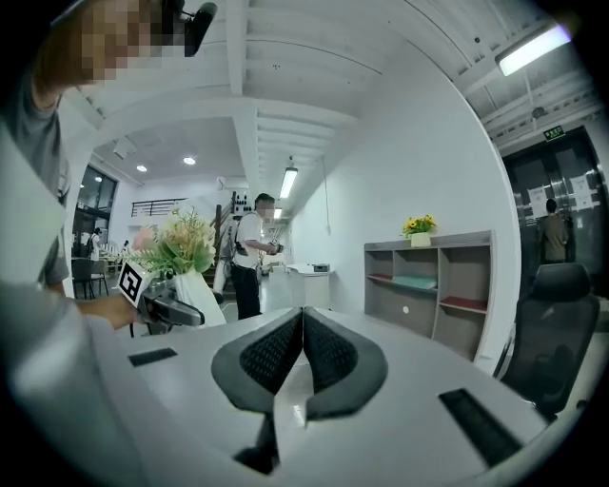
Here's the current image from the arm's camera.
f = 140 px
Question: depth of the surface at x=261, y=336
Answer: 68 mm.

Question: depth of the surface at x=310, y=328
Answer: 95 mm.

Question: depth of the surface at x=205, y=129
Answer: 1729 mm.

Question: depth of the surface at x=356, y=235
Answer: 1374 mm.

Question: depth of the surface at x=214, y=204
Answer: 3953 mm.

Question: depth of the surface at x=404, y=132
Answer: 716 mm.

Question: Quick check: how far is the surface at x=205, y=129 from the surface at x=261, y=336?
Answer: 2986 mm.

